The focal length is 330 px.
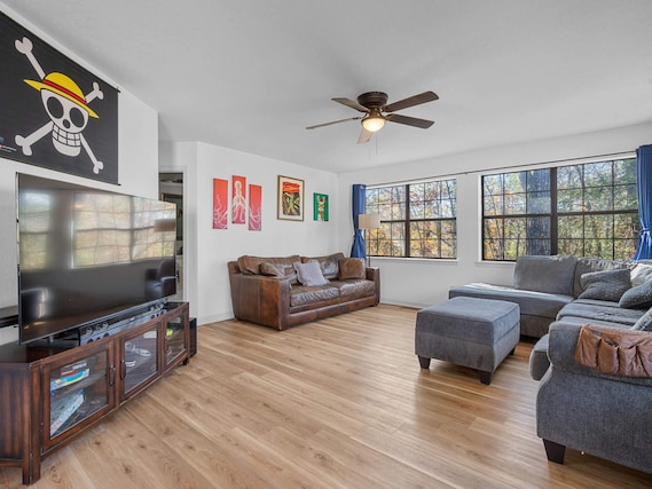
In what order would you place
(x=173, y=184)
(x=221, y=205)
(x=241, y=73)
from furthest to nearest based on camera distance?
1. (x=173, y=184)
2. (x=221, y=205)
3. (x=241, y=73)

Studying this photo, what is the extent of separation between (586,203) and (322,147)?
142 inches

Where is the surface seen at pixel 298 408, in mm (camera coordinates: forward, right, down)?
(2229, -190, 1120)

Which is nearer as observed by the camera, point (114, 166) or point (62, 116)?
point (62, 116)

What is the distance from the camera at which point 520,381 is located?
8.81 ft

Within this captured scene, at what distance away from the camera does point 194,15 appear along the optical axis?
6.38 feet

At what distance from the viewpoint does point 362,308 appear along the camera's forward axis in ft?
17.8

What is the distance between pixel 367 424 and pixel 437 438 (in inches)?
16.1

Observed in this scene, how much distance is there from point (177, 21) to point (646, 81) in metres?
3.75

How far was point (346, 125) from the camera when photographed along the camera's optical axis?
379 centimetres

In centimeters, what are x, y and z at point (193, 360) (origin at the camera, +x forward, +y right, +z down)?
(309, -127, 110)

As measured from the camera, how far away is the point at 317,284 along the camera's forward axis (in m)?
5.08

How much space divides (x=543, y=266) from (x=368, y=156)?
2891 millimetres

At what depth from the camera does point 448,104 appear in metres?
3.26

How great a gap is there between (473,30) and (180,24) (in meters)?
1.86

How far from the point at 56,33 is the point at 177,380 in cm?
260

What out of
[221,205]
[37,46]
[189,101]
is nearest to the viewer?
[37,46]

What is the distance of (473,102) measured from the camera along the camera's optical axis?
3210 millimetres

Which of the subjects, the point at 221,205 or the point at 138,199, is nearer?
the point at 138,199

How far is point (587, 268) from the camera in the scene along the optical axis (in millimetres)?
3909

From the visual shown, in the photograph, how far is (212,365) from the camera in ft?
9.71

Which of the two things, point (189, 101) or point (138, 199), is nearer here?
point (138, 199)

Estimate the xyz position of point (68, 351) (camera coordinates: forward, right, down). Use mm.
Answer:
(1727, -1389, 573)
